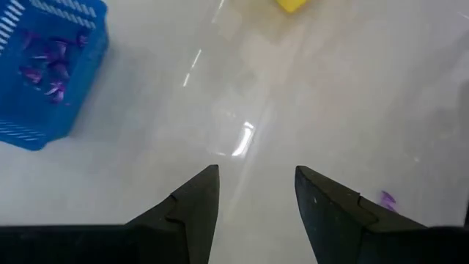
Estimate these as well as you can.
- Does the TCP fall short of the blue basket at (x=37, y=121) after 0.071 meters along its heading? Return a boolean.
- true
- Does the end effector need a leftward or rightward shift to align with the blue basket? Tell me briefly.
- Confirmed: left.
